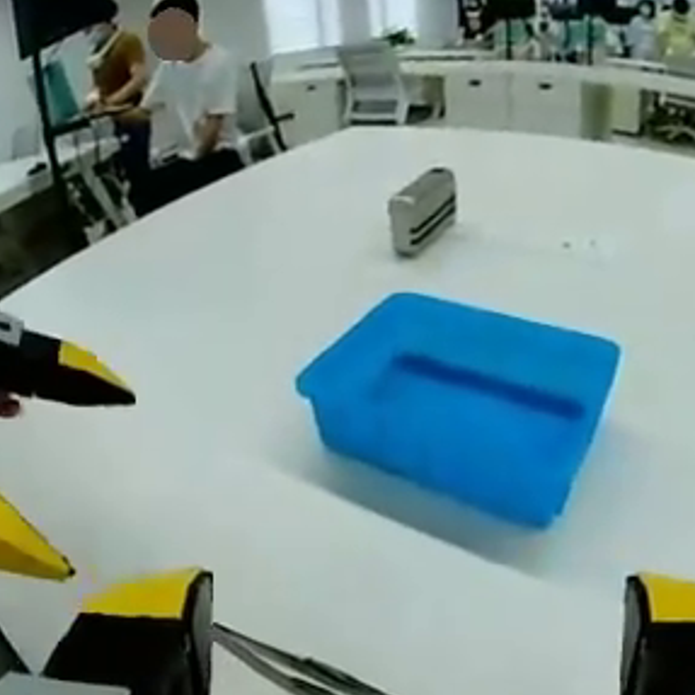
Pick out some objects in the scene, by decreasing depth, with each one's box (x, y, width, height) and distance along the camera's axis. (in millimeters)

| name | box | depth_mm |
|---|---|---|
| gray office chair | [337, 41, 75, 85] | 2622 |
| gray office chair | [10, 124, 31, 36] | 2619 |
| blue plastic bin | [298, 293, 322, 235] | 332 |

